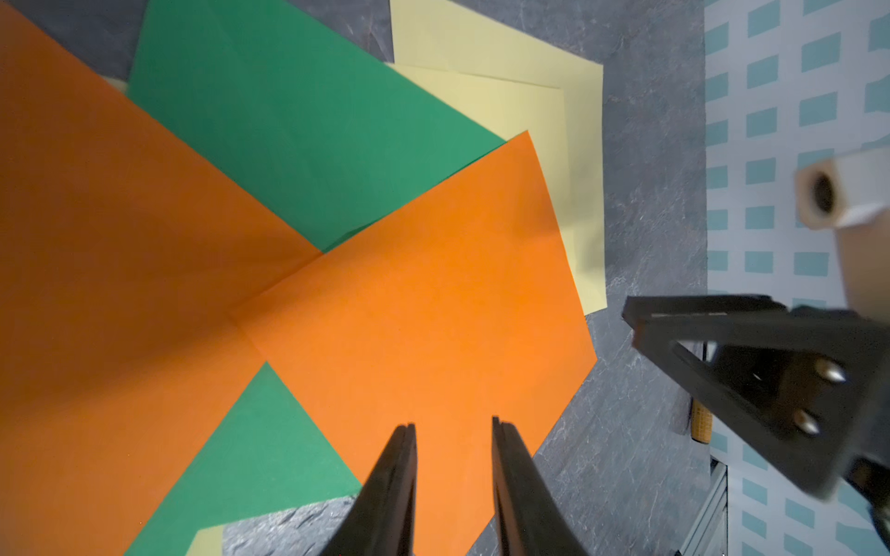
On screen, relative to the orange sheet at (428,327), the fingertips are lower.
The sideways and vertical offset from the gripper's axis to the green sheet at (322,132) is 54 millimetres to the left and 77 millimetres up.
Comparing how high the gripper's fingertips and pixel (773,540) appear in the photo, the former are higher.
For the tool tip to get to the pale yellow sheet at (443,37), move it 3 millimetres to the left, 117 millimetres up and 139 millimetres forward.
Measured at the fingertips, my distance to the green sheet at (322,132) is 125 millimetres.
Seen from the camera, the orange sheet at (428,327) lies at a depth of 169 millimetres.
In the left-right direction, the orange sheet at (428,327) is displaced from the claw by 12 millimetres to the left.
